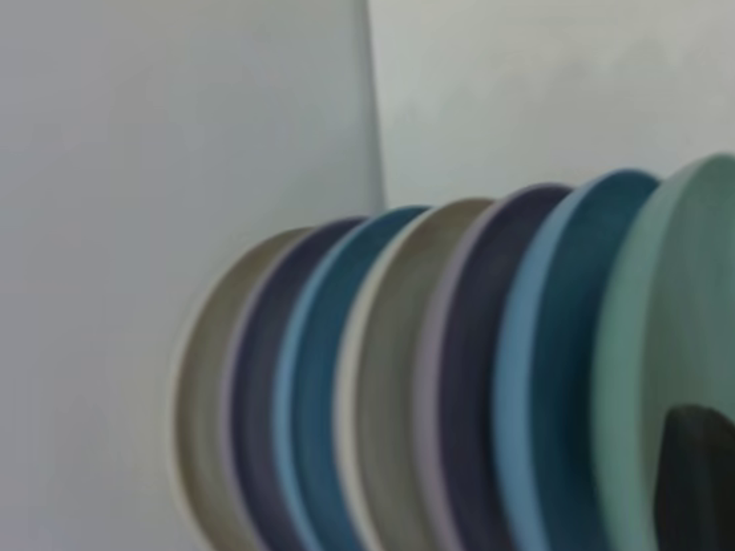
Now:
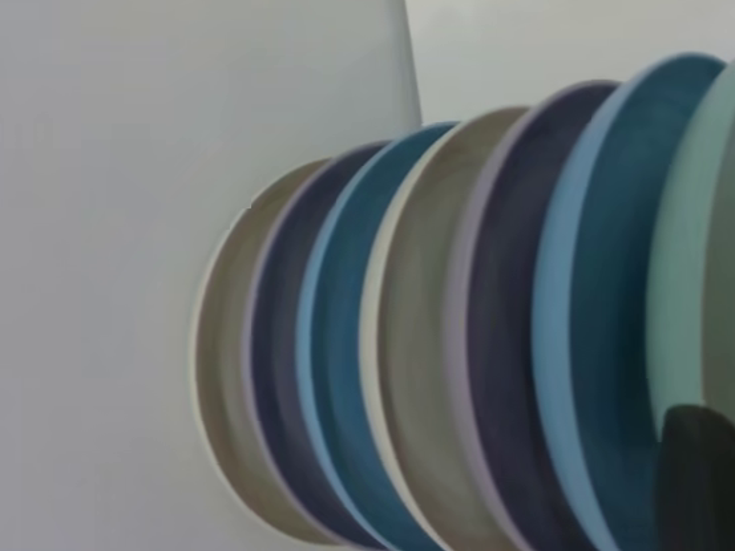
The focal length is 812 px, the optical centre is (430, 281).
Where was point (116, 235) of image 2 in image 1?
[100, 291]
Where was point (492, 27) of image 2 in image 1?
[455, 119]
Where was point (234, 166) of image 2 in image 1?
[213, 232]
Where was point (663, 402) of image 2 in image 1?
[606, 465]
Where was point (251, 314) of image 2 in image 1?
[230, 371]
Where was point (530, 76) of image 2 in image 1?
[488, 165]
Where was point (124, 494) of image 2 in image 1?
[89, 540]
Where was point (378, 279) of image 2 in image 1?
[355, 345]
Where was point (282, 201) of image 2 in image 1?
[261, 267]
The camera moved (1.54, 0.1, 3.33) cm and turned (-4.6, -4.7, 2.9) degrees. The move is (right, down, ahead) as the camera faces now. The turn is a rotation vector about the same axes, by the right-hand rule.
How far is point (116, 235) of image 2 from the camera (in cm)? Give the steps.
Same point in image 1: (100, 291)
Lens distortion: small
With the camera's turn undone = (100, 291) rotated by (4.6, 4.7, -2.9) degrees = (174, 241)
Parallax in x = 174 − 116 = 58 px
Pixels from centre = 174 − 430 = -256 px
Depth = (focal length × move right − pixels from centre × move ahead) ÷ parallax = (812 × 1.54 − (-256) × 3.33) ÷ 58 = (1250.48 − (-852.48)) ÷ 58 = 2102.96 ÷ 58 = 36.3 cm
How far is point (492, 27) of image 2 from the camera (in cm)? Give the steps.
Same point in image 1: (455, 119)
Lens distortion: small
With the camera's turn undone = (455, 119) rotated by (4.6, 4.7, -2.9) degrees = (513, 46)
Parallax in x = 513 − 492 = 21 px
Pixels from centre = 513 − 430 = 83 px
Depth = (focal length × move right − pixels from centre × move ahead) ÷ parallax = (812 × 1.54 − 83 × 3.33) ÷ 21 = (1250.48 − 276.39) ÷ 21 = 974.09 ÷ 21 = 46.4 cm
